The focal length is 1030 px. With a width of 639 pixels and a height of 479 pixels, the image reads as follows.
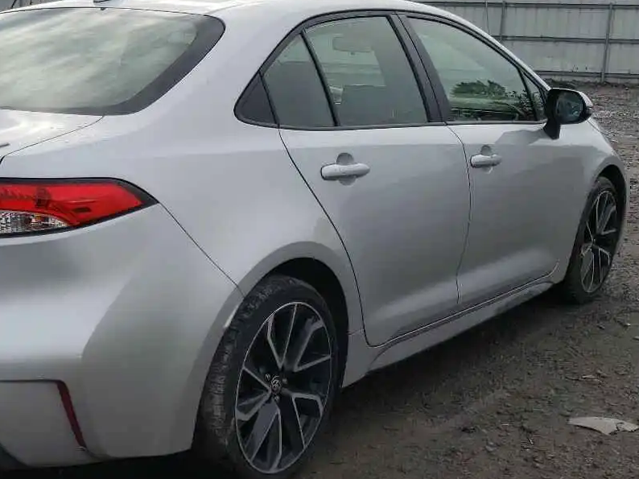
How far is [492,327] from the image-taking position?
217 inches

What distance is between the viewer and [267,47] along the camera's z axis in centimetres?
353

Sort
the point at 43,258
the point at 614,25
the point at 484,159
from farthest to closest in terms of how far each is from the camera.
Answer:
the point at 614,25 → the point at 484,159 → the point at 43,258

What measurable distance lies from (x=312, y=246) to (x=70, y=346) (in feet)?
3.29

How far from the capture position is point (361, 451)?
3887 mm

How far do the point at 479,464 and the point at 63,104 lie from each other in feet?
6.50

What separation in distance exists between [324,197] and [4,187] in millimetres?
1203

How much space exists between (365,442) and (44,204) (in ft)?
6.01

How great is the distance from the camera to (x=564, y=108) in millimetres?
5164

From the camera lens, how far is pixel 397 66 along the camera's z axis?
422 centimetres

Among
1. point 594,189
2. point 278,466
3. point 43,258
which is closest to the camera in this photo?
point 43,258

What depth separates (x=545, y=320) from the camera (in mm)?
5655

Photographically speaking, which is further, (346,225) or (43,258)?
(346,225)

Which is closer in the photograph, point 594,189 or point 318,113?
point 318,113

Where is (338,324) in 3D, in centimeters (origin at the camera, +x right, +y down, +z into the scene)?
(6, 30, 366)

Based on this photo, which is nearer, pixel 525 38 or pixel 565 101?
pixel 565 101

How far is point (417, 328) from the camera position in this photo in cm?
411

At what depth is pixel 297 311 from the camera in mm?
3370

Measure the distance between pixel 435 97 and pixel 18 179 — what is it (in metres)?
2.17

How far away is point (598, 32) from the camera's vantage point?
2787cm

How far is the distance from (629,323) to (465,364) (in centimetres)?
124

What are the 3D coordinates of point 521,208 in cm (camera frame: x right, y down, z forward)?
(90, -14, 478)

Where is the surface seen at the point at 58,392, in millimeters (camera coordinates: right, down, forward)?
(-686, 403, 2641)
